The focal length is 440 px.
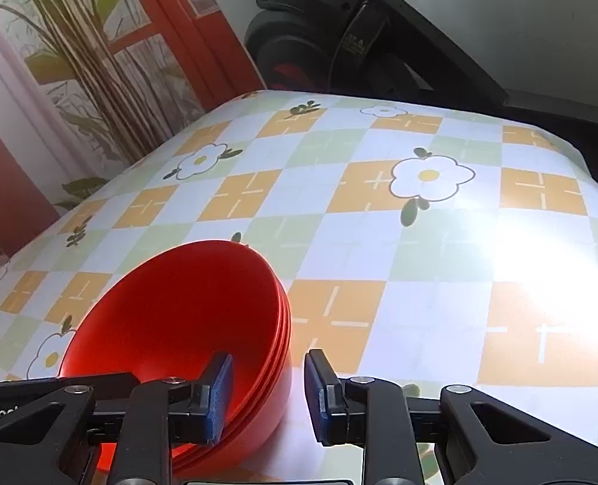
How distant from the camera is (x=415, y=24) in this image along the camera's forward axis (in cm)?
53.1

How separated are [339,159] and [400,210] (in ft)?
0.283

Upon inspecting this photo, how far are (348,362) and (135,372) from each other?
0.337ft

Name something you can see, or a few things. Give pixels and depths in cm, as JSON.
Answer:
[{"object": "red bowls", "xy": [180, 316], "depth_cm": 20.4}, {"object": "exercise bike", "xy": [346, 32], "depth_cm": 59.7}]

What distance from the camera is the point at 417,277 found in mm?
231

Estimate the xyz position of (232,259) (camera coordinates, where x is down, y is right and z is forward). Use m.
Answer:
(0.007, -0.028, 0.188)

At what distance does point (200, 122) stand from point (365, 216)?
323 millimetres

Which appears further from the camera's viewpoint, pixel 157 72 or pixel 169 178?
pixel 157 72

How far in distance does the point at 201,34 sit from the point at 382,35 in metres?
0.282

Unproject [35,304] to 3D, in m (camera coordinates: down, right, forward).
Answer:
(0.058, -0.251, 0.367)

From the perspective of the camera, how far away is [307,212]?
307 millimetres

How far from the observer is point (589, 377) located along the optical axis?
154 mm

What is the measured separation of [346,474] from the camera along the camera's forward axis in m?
0.166

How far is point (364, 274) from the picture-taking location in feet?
0.810

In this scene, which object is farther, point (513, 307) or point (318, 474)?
point (513, 307)

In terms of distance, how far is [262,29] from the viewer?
761mm

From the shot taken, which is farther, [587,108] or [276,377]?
[587,108]

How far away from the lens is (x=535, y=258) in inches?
8.30
